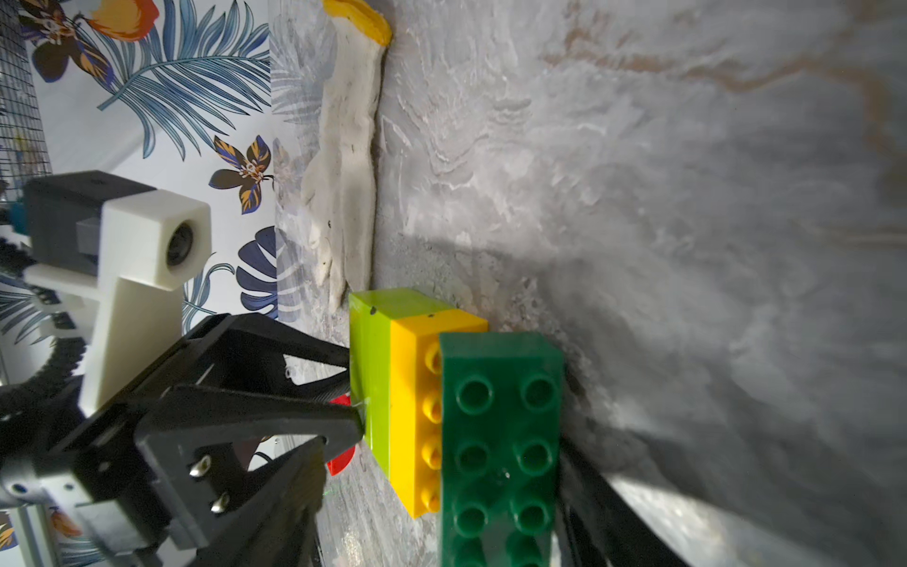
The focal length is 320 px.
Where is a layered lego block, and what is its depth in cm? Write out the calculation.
Pixel: (502, 369)
Edges: (443, 449), (558, 450)
Size in the image = sqrt((558 - 443)**2 + (450 - 449)**2) = 115 px
True size ~ 3.0 cm
Depth = focal length * true size / size in the image = 320 * 3.0 / 115 = 8.3 cm
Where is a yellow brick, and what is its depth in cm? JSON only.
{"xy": [414, 331], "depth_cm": 9.6}
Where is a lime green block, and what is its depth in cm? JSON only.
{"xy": [366, 373], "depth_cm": 13.5}
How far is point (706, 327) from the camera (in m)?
0.061
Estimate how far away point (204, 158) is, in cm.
55.8
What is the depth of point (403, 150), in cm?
15.4
